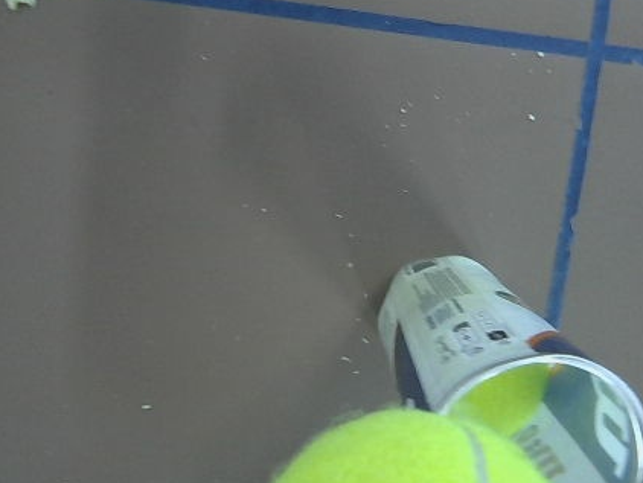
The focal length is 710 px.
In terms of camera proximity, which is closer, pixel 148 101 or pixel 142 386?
pixel 148 101

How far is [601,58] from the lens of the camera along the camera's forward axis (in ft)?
1.349

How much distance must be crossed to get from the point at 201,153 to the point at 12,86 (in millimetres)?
115

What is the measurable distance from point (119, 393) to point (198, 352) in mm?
55

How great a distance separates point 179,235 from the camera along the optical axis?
430 millimetres

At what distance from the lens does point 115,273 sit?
1.424 ft

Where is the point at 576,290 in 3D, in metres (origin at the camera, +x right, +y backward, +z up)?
(0.158, -0.434, -0.030)

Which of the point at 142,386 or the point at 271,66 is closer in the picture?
the point at 271,66

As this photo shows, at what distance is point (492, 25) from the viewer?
0.409 m

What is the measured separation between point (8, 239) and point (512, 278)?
304 millimetres

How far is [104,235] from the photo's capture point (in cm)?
43.0

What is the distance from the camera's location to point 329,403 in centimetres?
44.7

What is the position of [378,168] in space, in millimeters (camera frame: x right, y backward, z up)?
(34, -423, 44)

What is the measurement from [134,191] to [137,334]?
87 millimetres

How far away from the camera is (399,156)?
42.1 cm

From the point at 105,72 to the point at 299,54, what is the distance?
0.113m

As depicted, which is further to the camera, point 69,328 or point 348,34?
point 69,328

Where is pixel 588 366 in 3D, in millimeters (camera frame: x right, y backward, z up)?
(97, -256, -45)

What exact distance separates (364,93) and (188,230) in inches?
5.27

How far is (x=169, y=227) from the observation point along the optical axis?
0.429m

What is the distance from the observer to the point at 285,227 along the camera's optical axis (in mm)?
429
